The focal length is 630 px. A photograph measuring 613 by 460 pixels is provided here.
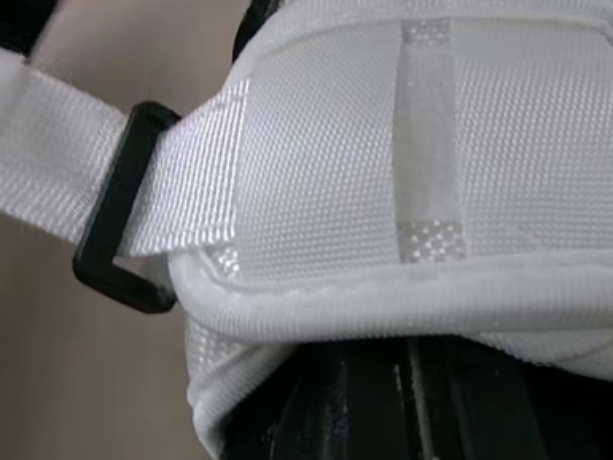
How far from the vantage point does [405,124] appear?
63mm

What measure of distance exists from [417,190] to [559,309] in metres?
0.017

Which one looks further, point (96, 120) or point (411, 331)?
point (96, 120)

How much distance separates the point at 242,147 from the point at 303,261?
0.050ft

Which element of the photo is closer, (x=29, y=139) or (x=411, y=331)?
(x=411, y=331)

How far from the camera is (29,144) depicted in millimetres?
79

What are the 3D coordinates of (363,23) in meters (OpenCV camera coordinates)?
(0.007, -0.023, 0.071)

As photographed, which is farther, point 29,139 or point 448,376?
point 29,139

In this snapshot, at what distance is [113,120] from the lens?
0.082 m

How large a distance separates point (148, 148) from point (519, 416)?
0.171 ft

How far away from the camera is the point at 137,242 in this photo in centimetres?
7.3

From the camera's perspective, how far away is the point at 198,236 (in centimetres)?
6.6

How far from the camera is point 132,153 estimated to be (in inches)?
3.01

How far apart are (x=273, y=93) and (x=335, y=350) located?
0.097 ft

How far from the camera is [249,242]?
0.207 ft

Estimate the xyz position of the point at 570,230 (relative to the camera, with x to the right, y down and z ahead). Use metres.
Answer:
(0.024, 0.000, 0.056)

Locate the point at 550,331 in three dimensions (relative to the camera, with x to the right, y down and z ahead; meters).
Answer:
(0.023, 0.010, 0.057)

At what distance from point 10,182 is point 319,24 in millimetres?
42

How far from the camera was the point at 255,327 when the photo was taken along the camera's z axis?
0.201ft

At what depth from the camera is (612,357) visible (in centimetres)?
5.8
